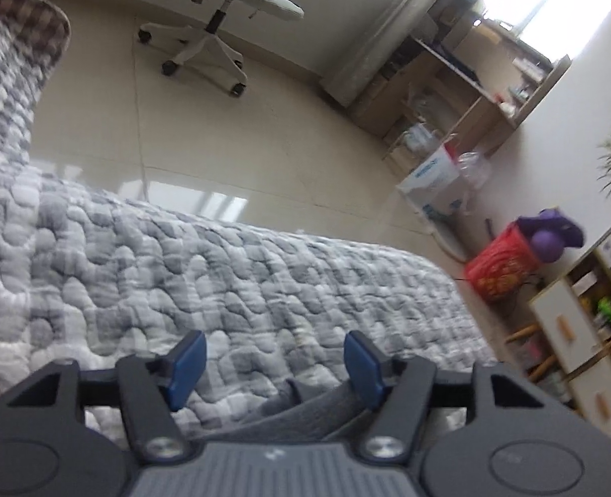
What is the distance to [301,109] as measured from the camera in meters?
1.883

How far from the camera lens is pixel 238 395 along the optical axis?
0.181m

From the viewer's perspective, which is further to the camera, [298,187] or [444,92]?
[444,92]

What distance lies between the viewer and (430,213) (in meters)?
1.884

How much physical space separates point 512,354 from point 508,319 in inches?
8.10

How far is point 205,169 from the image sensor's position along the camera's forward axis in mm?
1041

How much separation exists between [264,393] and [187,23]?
204.8 cm

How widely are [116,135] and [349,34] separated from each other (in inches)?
72.92

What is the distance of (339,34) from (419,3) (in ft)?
1.848

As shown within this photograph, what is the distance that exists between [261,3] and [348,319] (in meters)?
1.330

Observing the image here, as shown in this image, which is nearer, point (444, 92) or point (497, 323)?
point (497, 323)

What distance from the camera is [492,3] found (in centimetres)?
200.3

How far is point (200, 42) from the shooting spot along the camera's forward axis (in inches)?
54.59

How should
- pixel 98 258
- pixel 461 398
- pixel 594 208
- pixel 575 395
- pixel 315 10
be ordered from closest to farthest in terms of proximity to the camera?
pixel 461 398 < pixel 98 258 < pixel 575 395 < pixel 594 208 < pixel 315 10

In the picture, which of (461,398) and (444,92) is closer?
(461,398)

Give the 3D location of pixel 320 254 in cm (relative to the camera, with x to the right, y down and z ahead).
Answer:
(1.3, 0.5, 31.5)

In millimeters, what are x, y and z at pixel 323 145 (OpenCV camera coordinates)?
(88, -484, 1729)

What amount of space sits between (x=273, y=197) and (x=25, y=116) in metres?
0.882

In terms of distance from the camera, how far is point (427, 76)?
2194 mm

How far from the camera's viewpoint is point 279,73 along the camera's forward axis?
2133 millimetres

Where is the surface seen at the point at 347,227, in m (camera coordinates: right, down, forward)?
(0.149, -0.075, 1.335)

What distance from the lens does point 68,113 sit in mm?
821

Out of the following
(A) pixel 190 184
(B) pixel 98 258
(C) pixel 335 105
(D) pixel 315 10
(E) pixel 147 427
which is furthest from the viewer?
(C) pixel 335 105
